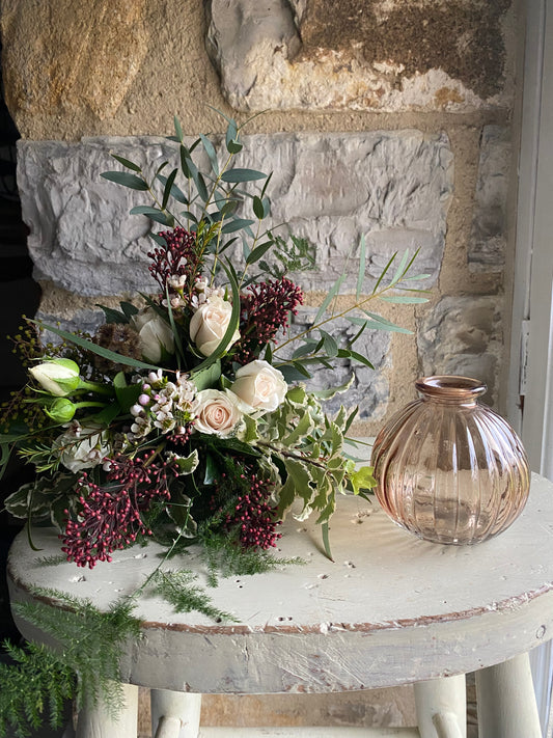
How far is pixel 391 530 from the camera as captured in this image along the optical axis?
0.70 meters

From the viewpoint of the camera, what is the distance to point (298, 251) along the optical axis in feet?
3.34

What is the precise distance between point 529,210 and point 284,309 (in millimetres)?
453

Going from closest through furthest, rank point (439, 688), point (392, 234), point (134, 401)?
point (134, 401) → point (439, 688) → point (392, 234)

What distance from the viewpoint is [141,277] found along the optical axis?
1.03 meters

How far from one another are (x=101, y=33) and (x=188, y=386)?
23.2 inches

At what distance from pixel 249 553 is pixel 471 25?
756mm

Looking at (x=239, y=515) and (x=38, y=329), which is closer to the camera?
(x=239, y=515)

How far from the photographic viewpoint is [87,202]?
3.29 feet

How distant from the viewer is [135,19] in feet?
3.16

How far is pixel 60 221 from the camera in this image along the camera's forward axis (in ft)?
3.31

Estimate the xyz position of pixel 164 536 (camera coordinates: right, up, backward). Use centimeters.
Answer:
(-11, -16, -69)

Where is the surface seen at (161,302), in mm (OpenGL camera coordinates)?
(-122, 70, -760)

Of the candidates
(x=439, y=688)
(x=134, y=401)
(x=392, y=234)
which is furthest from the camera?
(x=392, y=234)

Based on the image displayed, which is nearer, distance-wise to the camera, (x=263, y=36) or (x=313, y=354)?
(x=313, y=354)

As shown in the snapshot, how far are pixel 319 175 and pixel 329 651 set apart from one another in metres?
0.67

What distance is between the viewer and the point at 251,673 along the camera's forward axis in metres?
0.54

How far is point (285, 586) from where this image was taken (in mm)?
600

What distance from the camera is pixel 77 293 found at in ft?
3.42

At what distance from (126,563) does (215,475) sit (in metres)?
0.11

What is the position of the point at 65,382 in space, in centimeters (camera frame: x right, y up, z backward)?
(-18, -1, -62)

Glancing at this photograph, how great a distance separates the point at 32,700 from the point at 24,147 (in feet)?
2.45

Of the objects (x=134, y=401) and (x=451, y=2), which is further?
(x=451, y=2)
